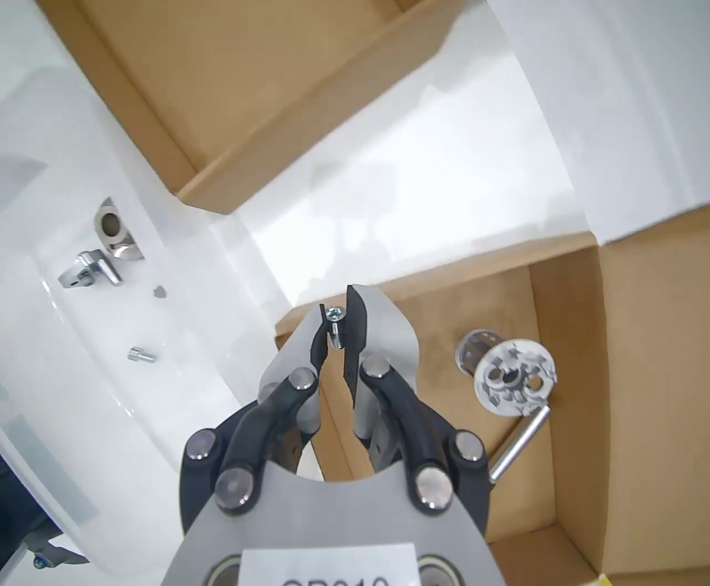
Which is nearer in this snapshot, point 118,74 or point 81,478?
point 118,74

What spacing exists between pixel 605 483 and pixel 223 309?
0.351 metres

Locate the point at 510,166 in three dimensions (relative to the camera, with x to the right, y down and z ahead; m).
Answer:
(0.135, -0.101, 0.214)

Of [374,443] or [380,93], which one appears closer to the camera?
[374,443]

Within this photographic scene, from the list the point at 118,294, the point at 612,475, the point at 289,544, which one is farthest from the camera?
the point at 118,294

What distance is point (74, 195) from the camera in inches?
8.71

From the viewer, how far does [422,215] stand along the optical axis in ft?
0.730

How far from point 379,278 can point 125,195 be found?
23.3cm

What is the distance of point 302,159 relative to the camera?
21.3 cm

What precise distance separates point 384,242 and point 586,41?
24.8cm

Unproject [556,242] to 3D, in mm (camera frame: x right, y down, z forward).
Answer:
(134, -29, 165)

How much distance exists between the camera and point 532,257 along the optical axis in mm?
157

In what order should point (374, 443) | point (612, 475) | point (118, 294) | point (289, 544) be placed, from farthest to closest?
point (118, 294)
point (612, 475)
point (374, 443)
point (289, 544)

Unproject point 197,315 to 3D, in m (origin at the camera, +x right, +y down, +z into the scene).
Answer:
(-0.139, 0.025, 0.240)

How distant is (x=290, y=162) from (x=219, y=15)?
133mm

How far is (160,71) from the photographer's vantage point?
200mm

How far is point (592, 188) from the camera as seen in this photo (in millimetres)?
217

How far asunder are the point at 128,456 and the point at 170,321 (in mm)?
165

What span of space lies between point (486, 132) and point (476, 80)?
0.135ft

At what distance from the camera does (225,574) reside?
0.045 m

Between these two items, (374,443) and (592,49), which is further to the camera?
(592,49)

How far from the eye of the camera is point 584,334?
0.182 metres

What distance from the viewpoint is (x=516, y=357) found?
0.599 feet
